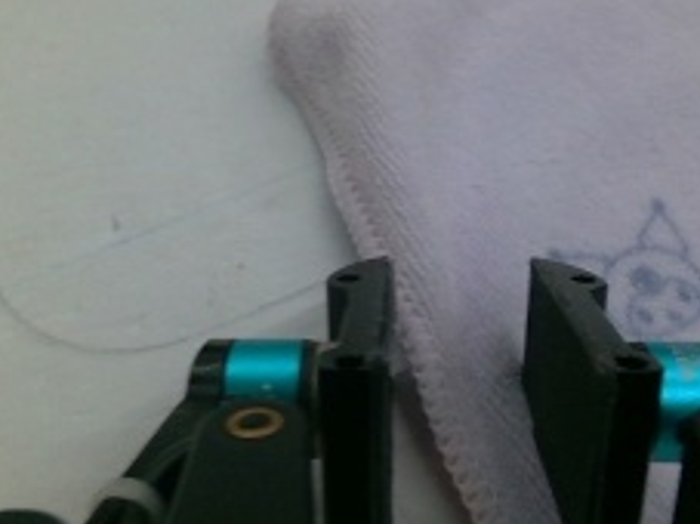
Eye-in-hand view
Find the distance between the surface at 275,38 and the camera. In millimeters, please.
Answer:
About 147 mm
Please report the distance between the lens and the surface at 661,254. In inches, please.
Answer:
About 4.3 in
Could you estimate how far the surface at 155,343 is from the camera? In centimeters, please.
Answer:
About 11.2 cm
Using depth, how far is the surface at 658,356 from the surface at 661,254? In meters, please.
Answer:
About 0.040 m
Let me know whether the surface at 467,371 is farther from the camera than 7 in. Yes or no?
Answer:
No
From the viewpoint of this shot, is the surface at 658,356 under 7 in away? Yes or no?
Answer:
Yes
